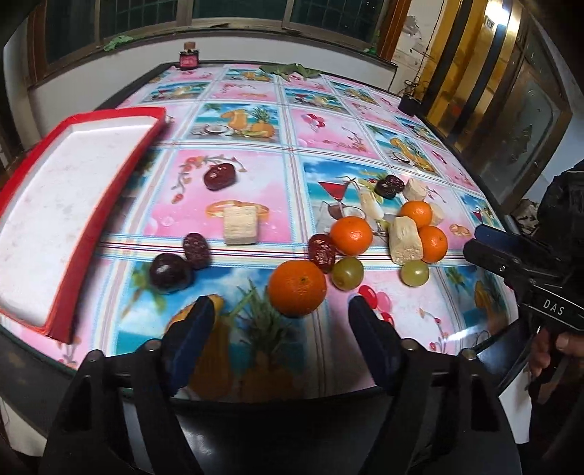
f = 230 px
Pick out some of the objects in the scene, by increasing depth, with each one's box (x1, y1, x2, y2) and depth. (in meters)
1. green leaf: [153, 293, 166, 314]; 0.133 m
2. dried red date: [183, 233, 211, 270]; 0.147 m
3. green grape: [331, 257, 364, 291]; 0.151 m
4. beige food cube: [223, 206, 258, 245]; 0.154 m
5. dried red date: [308, 234, 336, 273]; 0.162 m
6. green grape: [400, 261, 429, 287]; 0.164 m
7. beige food cube: [389, 217, 423, 265]; 0.172 m
8. dried red date: [203, 163, 236, 191]; 0.191 m
9. beige food cube: [430, 203, 445, 226]; 0.204 m
10. beige food cube: [403, 178, 427, 201]; 0.236 m
11. green leaf: [260, 64, 280, 74]; 0.510 m
12. green leaf: [305, 68, 322, 79]; 0.519 m

